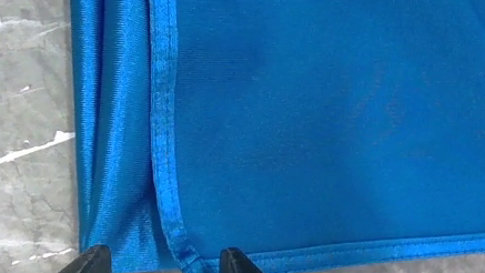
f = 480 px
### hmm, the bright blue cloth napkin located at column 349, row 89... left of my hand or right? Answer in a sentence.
Measured against the claw, the bright blue cloth napkin located at column 349, row 89 lies right.

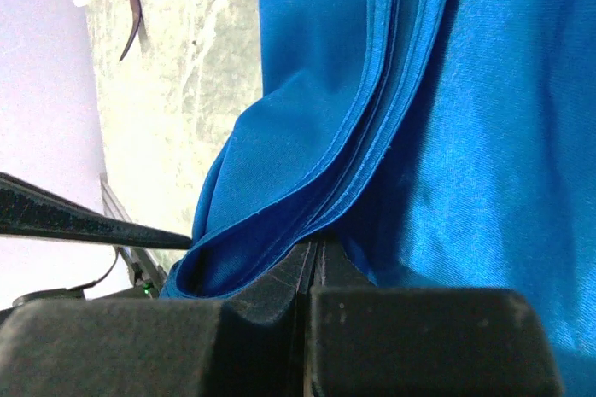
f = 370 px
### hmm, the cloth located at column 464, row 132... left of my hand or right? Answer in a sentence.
Measured against the claw, the cloth located at column 464, row 132 lies right.

